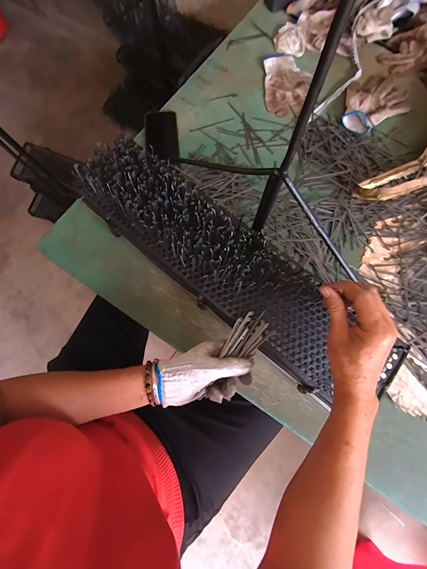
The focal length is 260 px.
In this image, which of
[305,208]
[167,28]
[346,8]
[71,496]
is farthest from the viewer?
[167,28]

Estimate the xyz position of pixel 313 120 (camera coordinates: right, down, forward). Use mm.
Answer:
(236, -387, 605)

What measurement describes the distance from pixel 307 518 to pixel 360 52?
0.97 metres

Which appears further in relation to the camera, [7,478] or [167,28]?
[167,28]

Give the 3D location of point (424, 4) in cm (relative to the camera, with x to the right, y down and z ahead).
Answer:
(53.0, -70.5, 64.5)

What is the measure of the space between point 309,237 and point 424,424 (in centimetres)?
38.2

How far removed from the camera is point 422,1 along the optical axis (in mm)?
644

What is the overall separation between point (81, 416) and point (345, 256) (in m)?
0.53

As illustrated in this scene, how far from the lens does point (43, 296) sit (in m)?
1.13

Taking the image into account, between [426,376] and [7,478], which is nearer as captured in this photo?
[7,478]

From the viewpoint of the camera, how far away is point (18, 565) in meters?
0.18

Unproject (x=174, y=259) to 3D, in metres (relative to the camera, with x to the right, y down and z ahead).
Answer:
(-0.065, -0.041, 0.428)

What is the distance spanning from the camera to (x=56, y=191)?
0.89 m

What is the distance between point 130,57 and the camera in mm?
1175

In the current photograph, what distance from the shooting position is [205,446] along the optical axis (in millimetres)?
458

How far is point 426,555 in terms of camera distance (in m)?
0.86

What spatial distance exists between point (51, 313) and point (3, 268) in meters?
0.32

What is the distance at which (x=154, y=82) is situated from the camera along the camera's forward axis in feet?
4.03

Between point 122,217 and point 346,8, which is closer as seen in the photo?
point 346,8

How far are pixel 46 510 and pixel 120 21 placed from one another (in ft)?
5.12

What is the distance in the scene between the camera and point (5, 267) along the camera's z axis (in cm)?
116.6

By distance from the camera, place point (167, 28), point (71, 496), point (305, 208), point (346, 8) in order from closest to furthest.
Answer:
point (346, 8)
point (71, 496)
point (305, 208)
point (167, 28)

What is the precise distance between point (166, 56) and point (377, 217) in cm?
117.8
